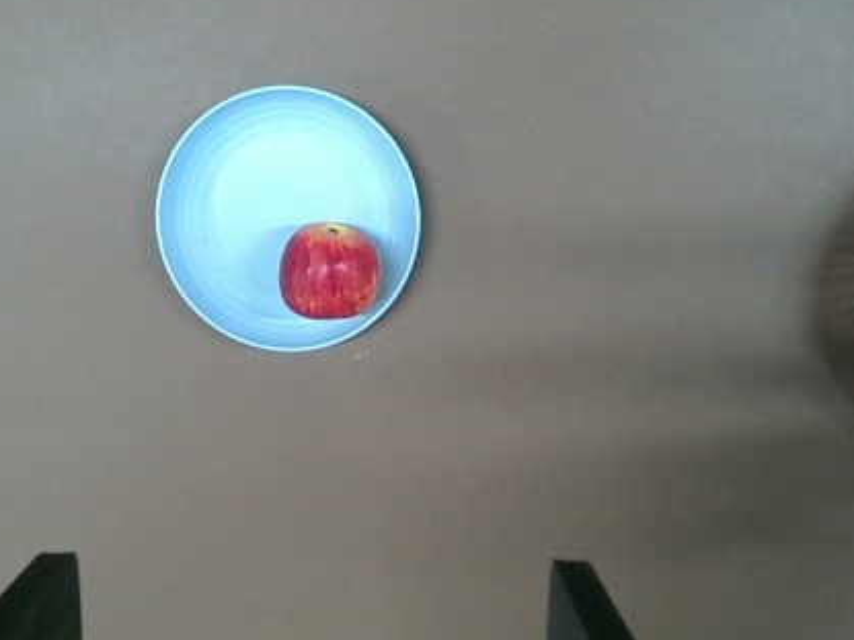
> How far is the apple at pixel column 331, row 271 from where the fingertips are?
403 mm in a straight line.
